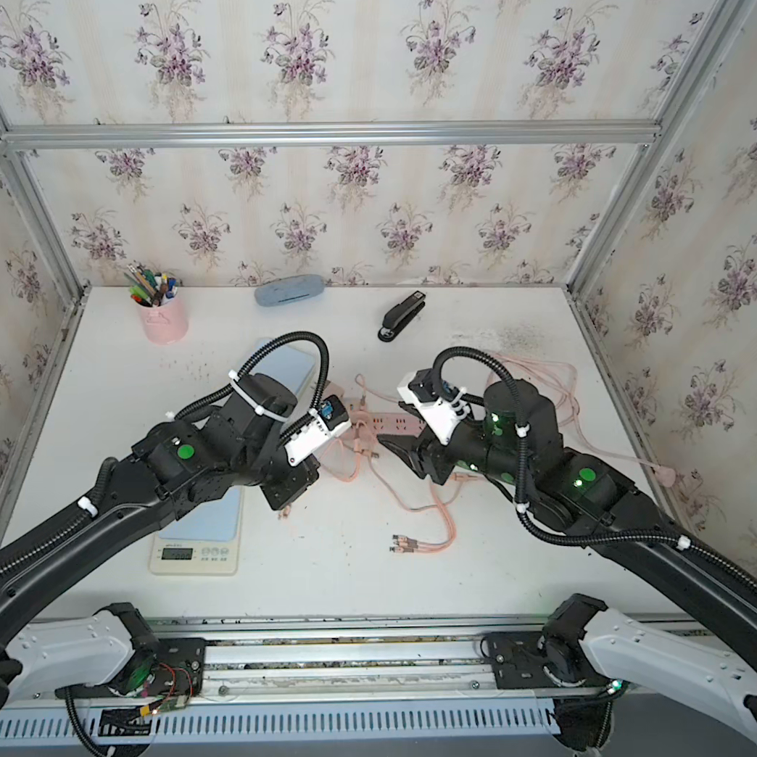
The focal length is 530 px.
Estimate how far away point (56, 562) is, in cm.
42.5
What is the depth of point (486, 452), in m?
0.614
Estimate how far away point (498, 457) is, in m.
0.600
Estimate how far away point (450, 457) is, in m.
0.643
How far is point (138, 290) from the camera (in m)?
1.044
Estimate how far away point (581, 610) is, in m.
0.667
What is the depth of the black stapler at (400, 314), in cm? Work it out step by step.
Edges: (376, 336), (425, 293)
Real span ≈ 14.9 cm
Apparent span = sqrt((425 - 376)^2 + (336 - 293)^2) = 65 px
Depth = focal length * real span / apparent span = 530 * 14.9 / 65 = 121.5 cm
